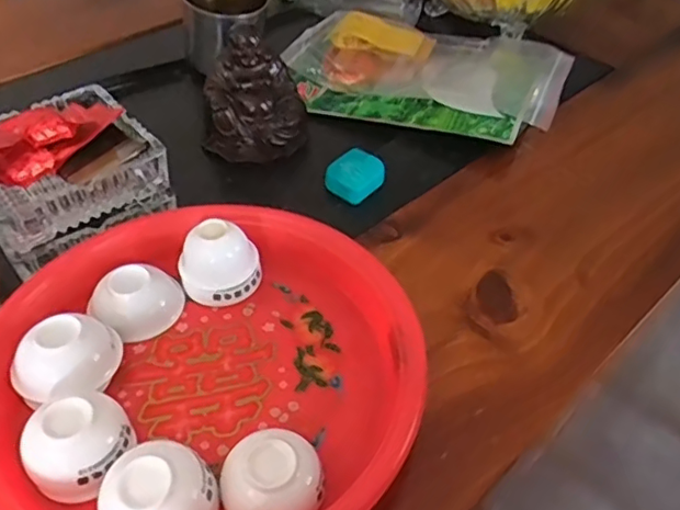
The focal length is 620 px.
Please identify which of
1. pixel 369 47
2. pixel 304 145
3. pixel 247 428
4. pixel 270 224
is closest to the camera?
pixel 247 428

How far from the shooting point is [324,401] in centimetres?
37.1

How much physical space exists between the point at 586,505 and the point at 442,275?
790mm

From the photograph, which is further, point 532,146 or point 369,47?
point 369,47

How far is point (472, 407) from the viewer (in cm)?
37.3

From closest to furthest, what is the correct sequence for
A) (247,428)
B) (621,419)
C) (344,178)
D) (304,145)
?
(247,428) < (344,178) < (304,145) < (621,419)

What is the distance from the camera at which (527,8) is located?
607mm

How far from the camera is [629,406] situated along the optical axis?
1176 mm

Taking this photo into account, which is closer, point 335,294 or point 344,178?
point 335,294

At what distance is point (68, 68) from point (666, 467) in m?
1.13

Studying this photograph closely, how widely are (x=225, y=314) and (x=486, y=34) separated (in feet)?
1.45

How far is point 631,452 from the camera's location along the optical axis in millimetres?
1122

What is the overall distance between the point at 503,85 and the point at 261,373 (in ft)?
1.08

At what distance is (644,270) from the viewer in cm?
46.9

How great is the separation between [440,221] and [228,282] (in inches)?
6.99

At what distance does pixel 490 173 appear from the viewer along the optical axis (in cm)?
54.0

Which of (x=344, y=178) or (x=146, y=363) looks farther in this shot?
(x=344, y=178)

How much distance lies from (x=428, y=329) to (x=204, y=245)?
0.515 feet

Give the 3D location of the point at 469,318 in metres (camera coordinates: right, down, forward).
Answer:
(0.087, 0.043, 0.419)

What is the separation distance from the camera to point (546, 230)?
1.602 ft

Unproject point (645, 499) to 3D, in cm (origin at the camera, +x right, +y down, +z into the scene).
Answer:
(52.0, 41.6, 106.6)

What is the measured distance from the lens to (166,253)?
0.44 metres

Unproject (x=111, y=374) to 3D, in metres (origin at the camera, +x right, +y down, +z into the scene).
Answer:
(-0.141, 0.073, 0.385)
